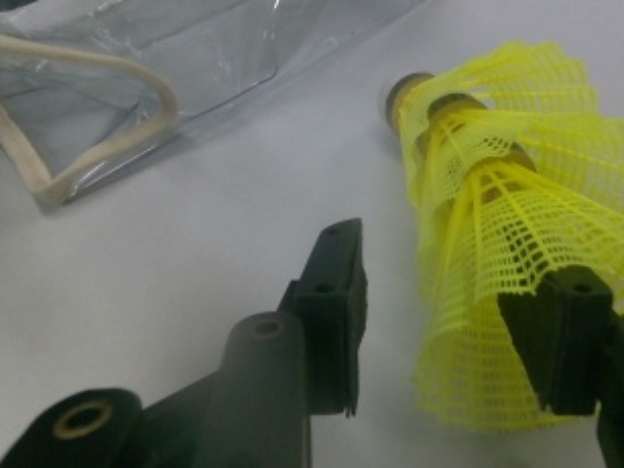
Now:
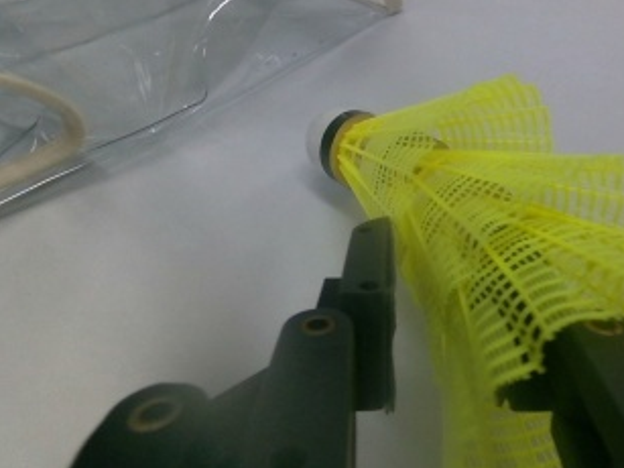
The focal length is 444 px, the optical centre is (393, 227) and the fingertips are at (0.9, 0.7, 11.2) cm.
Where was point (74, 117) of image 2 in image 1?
[170, 94]
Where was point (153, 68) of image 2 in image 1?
[231, 52]
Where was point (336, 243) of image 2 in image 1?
[393, 196]
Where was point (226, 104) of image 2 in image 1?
[293, 80]
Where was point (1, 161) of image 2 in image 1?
[114, 134]
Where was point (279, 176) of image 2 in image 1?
[352, 136]
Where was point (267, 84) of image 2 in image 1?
[329, 60]
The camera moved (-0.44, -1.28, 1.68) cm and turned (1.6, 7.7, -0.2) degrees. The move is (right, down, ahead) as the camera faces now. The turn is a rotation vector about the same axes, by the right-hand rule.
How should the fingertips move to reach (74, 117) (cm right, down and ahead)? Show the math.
Same point in image 1: (170, 94)
Lens distortion: small
Without the rotation = (170, 94) rotated by (-1.6, -7.7, 0.2) degrees = (92, 96)
Parallax in y = 96 - 117 = -21 px
Pixels from centre = 96 - 227 = -131 px
Depth = (focal length * move down - pixels from centre * move ahead) / parallax = (444 * (-1.28) - (-131) * 1.68) / (-21) = (-568.32 - (-220.08)) / (-21) = -348.24 / (-21) = 16.6 cm
Right of the camera ~ -12.1 cm
Down from the camera ~ -4.2 cm
Offset = (right, down, depth) - fingertips = (-12.1, -4.2, 16.6) - (0.9, 0.7, 11.2) = (-13.0, -4.9, 5.4) cm
Between the fingers? no
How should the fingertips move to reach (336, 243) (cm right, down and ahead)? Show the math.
Same point in image 1: (393, 196)
Lens distortion: small
Without the rotation = (393, 196) rotated by (-1.6, -7.7, 0.2) degrees = (333, 208)
Parallax in y = 208 - 243 = -35 px
Pixels from centre = 208 - 227 = -19 px
Depth = (focal length * move down - pixels from centre * move ahead) / parallax = (444 * (-1.28) - (-19) * 1.68) / (-35) = (-568.32 - (-31.92)) / (-35) = -536.4 / (-35) = 15.3 cm
Right of the camera = (x - centre x) * depth / focal length = (336 - 393) * 15.3 / 444 = -2.0 cm
Down from the camera = (y - centre y) * depth / focal length = (243 - 227) * 15.3 / 444 = 0.6 cm
Offset = (right, down, depth) - fingertips = (-2.0, 0.6, 15.3) - (0.9, 0.7, 11.2) = (-2.9, -0.1, 4.1) cm
Between the fingers? no
